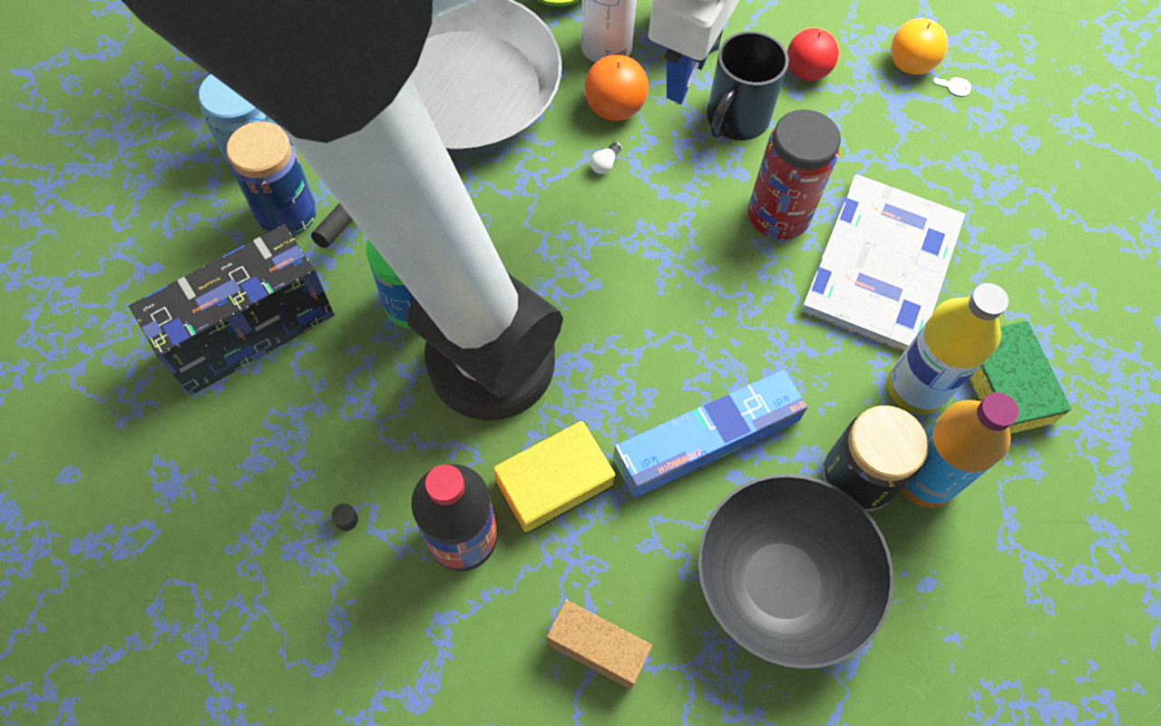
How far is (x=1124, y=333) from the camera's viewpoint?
3.430 feet

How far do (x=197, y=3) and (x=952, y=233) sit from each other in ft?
2.880

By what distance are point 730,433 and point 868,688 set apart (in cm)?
26.3

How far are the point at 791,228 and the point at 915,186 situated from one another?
0.180m

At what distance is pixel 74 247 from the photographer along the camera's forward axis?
3.485 ft

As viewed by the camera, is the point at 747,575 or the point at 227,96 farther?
the point at 227,96

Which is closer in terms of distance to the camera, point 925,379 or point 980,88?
point 925,379

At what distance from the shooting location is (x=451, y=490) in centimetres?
78.1

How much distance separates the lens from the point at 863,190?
109.9cm

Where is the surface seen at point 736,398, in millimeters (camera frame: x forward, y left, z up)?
(962, -155, -36)

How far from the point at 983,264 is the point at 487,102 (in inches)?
23.69

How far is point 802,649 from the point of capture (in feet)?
2.862

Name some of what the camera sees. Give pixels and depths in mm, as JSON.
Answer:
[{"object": "book", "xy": [883, 263], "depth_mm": 1057}, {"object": "mug", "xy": [743, 98], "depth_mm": 1081}]

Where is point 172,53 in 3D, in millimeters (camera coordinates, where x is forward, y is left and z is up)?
(1183, 499, 378)

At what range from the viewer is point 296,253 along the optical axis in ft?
3.131

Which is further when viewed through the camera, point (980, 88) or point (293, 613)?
point (980, 88)

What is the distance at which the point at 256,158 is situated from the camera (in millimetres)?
967

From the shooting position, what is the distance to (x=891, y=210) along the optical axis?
3.567 feet
